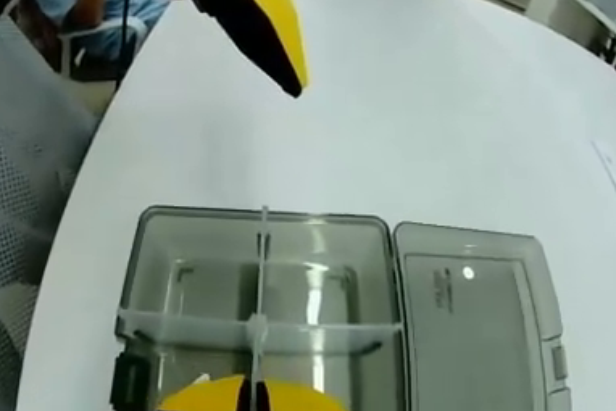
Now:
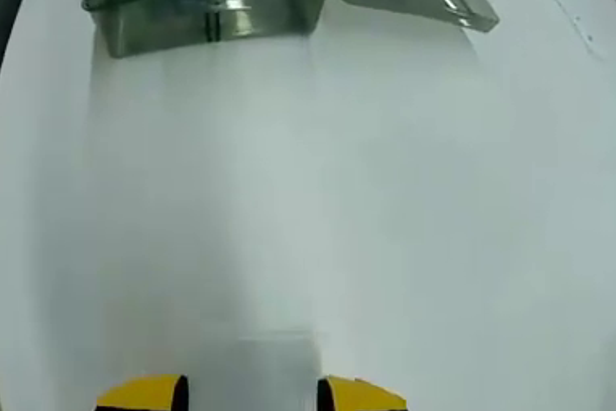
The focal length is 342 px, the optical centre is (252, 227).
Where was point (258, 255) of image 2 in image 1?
out of view
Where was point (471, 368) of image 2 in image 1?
out of view
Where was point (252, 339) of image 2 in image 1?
out of view
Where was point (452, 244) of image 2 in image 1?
out of view
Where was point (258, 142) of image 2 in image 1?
out of view
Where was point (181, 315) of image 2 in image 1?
out of view
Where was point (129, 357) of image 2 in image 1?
out of view
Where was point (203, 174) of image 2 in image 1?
out of view
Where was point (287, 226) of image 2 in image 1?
out of view
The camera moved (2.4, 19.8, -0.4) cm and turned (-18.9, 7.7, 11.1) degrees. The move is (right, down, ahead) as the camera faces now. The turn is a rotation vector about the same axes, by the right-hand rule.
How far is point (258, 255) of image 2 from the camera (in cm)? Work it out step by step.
Same point in image 1: out of view, so can't triangulate
Depth ≈ 13.7 cm
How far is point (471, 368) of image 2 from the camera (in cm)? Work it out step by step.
Same point in image 1: out of view, so can't triangulate
Depth ≈ 13.0 cm
